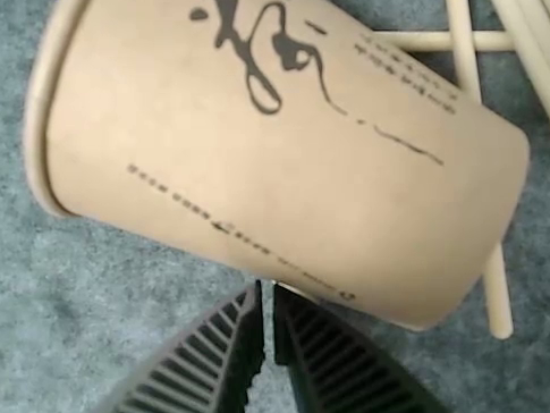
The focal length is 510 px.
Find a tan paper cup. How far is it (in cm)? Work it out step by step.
Pixel: (218, 116)
Edge pixels: (40, 51), (516, 202)
Span in pixels = √((516 - 40)² + (202 - 51)²) = 499 px
True span ≈ 9.1 cm
Distance = focal length × true span / span in pixels = 510 × 9.1 / 499 = 9.3 cm
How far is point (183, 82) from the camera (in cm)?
9.1
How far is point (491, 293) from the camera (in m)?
0.136
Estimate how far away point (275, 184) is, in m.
0.095
